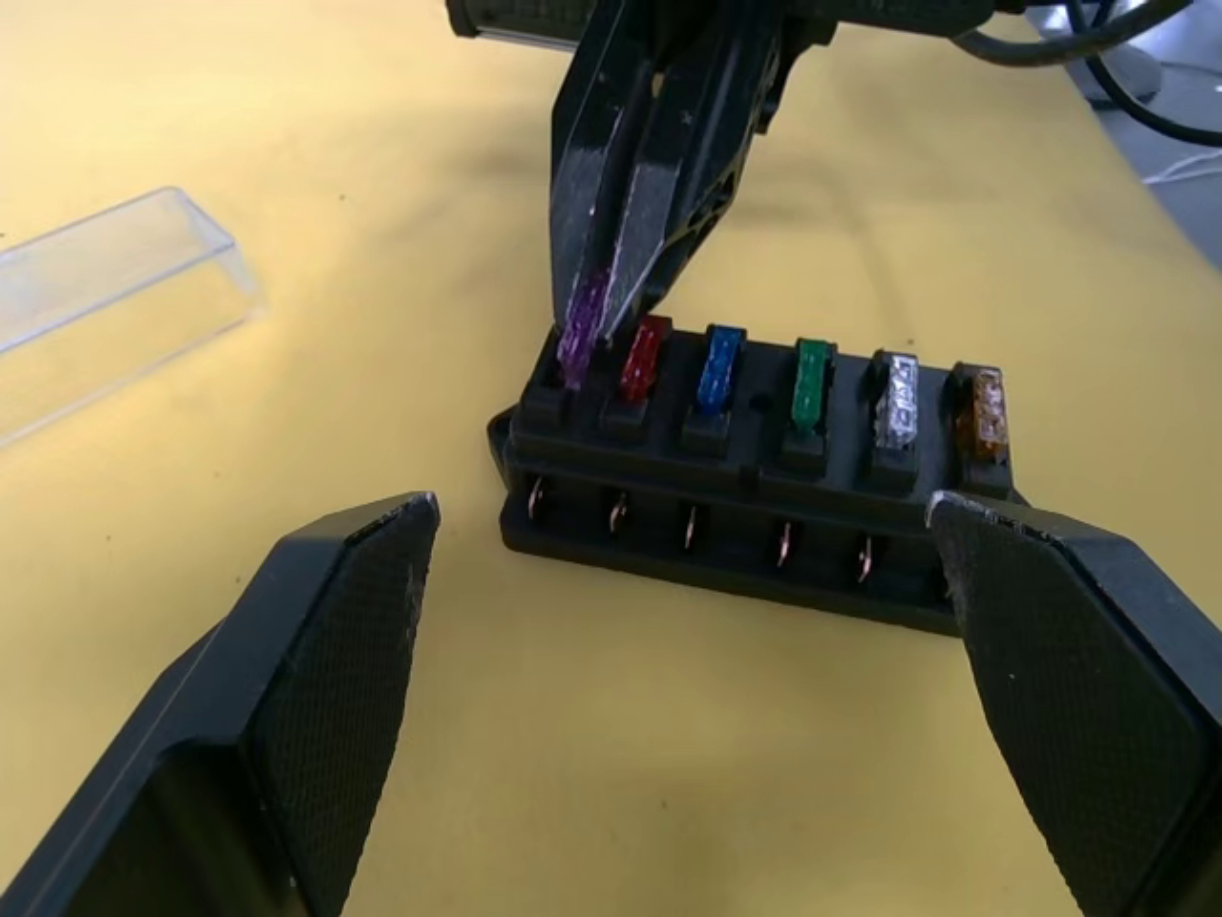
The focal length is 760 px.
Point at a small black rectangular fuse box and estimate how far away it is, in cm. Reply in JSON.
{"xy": [774, 472], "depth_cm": 13.4}
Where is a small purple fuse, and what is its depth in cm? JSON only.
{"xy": [579, 339], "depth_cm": 14.0}
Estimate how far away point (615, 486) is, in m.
0.143
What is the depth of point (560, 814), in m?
0.122
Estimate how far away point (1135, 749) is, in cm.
6.3
